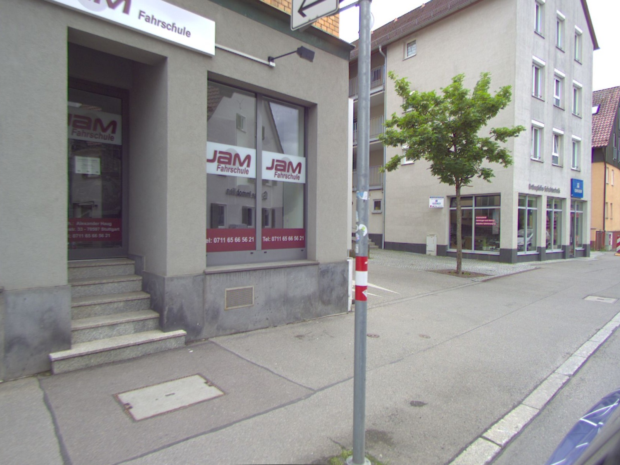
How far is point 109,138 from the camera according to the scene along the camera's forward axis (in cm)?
501

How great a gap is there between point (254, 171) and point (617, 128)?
1527 inches

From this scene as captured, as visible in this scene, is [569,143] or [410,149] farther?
[569,143]

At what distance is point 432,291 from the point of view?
353 inches

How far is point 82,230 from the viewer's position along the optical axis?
483 cm

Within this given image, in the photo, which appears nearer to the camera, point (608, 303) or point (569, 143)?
point (608, 303)

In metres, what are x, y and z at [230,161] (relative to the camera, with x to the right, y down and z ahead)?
(-1.08, -0.92, 5.14)

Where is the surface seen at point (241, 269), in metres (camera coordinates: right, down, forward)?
(-0.91, 0.46, 4.99)

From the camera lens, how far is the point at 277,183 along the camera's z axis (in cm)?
715

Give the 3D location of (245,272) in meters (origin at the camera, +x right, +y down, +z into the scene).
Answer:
(-0.86, 0.51, 5.04)

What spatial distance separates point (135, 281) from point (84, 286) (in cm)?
59

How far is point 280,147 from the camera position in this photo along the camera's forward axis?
7.05 meters

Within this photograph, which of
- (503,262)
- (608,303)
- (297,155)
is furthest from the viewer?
(503,262)

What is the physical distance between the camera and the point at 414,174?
66.4ft

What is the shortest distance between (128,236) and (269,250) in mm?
1981

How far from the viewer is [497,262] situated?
52.4ft

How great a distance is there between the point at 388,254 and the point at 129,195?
1439cm

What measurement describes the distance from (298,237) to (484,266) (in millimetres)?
10619

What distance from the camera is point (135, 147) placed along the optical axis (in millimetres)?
5075

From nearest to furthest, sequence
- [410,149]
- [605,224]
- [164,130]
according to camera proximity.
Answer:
[164,130], [410,149], [605,224]

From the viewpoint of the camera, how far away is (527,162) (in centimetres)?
1709

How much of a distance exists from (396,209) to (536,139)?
6.97 meters

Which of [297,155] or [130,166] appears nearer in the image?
[130,166]
